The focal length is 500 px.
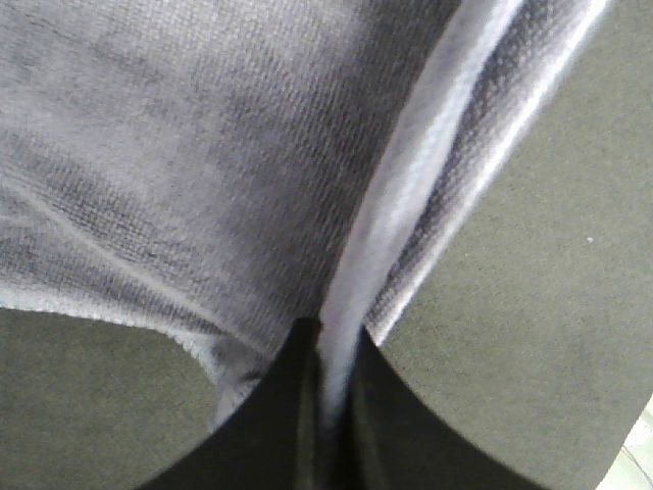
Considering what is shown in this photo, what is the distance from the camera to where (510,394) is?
0.723ft

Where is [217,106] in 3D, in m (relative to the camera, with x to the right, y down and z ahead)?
(-0.030, -0.033, 0.143)

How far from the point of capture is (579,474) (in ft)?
0.83

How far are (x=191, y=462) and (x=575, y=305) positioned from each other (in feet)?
0.62

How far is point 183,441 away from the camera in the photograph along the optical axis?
0.19 meters

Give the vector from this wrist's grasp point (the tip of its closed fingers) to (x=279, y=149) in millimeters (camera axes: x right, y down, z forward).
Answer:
(-13, -54, 29)

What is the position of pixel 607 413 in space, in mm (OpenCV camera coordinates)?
(134, 90, 240)

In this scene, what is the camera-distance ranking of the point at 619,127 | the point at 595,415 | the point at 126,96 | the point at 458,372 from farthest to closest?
the point at 595,415 → the point at 458,372 → the point at 619,127 → the point at 126,96

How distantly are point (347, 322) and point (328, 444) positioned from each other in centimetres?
2.5

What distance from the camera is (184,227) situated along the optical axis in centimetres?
15.0

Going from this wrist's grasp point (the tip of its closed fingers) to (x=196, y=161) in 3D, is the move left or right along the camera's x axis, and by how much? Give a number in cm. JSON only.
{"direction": "left", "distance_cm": 3.7}

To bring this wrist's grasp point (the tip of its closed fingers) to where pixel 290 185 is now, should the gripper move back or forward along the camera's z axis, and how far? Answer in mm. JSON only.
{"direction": "forward", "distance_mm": 33}

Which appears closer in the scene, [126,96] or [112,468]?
[126,96]

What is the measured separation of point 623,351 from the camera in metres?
0.23

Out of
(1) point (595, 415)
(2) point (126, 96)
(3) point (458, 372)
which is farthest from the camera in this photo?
(1) point (595, 415)

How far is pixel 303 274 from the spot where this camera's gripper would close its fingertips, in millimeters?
42

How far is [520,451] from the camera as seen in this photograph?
236 mm

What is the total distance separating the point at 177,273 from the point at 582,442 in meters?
0.21

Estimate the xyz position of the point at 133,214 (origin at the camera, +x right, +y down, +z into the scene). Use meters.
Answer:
(-0.055, -0.002, 0.146)

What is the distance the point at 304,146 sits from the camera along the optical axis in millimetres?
151

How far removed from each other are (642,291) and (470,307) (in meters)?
0.08

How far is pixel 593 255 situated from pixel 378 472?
172mm

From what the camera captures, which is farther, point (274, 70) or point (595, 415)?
point (595, 415)

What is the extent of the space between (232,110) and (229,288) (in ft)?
0.18

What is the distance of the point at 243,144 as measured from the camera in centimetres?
14.8

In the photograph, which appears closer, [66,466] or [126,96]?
[126,96]

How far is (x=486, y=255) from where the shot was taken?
0.618ft
